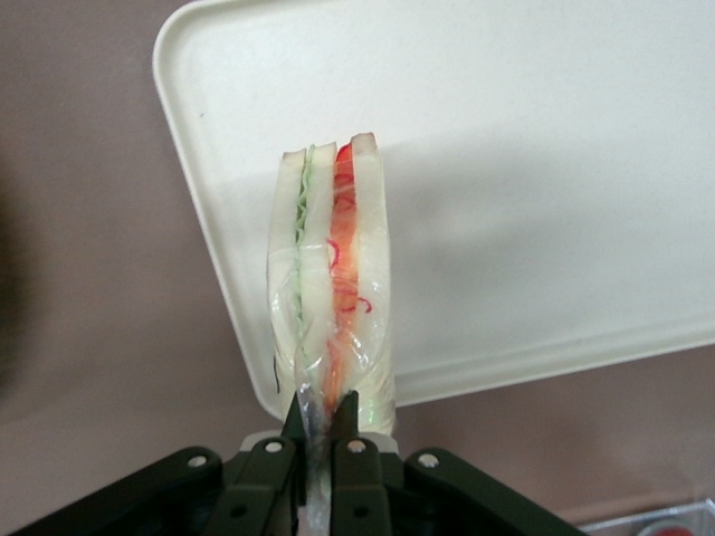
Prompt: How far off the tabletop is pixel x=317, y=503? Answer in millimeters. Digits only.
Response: 168

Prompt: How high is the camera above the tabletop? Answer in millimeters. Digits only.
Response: 269

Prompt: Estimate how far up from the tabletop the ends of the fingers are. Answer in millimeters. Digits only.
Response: 132

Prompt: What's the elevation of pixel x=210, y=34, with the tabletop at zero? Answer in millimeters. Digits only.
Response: 0

